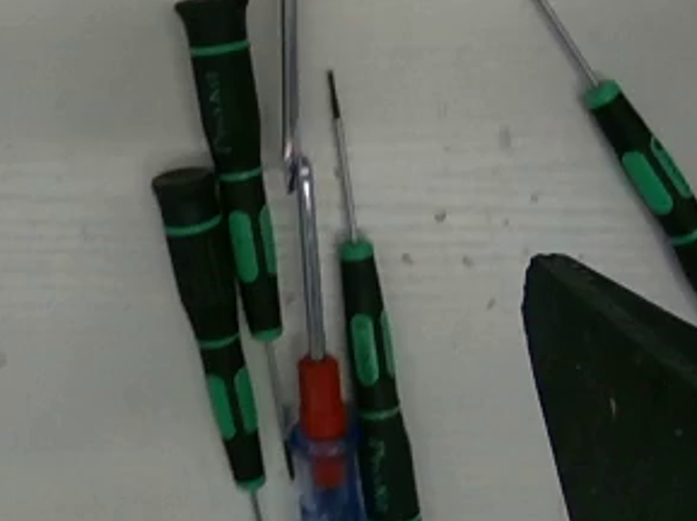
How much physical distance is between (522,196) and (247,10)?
0.313 ft

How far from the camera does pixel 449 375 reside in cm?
29.0

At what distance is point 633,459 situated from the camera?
4.35 inches

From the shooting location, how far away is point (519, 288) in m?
0.285

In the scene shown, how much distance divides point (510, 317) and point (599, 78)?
7.4 centimetres

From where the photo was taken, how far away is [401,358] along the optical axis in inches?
11.28

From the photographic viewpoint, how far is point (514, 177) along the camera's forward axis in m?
0.275

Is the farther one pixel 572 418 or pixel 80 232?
pixel 80 232

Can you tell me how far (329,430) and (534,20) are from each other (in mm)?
129

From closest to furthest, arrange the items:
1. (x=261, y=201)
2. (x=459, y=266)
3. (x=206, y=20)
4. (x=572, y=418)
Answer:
(x=572, y=418), (x=206, y=20), (x=261, y=201), (x=459, y=266)

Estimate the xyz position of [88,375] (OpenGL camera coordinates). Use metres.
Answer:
(-0.076, -0.033, -0.274)

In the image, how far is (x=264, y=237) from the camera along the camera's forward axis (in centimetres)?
26.0

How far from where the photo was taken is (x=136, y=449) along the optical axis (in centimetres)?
28.3

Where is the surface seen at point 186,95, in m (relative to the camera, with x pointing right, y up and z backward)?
(-0.045, 0.046, -0.255)

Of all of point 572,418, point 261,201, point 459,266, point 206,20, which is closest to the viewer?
point 572,418

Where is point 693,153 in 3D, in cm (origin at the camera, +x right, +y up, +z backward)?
(10.0, 3.2, -28.0)

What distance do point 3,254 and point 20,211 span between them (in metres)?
0.014

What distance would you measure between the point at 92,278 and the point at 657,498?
0.194 metres

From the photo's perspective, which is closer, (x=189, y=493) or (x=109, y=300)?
(x=109, y=300)

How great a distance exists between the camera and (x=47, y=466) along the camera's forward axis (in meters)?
0.281

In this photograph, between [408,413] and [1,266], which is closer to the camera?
[1,266]

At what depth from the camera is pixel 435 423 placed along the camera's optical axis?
0.966 feet

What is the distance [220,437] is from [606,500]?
18.2cm
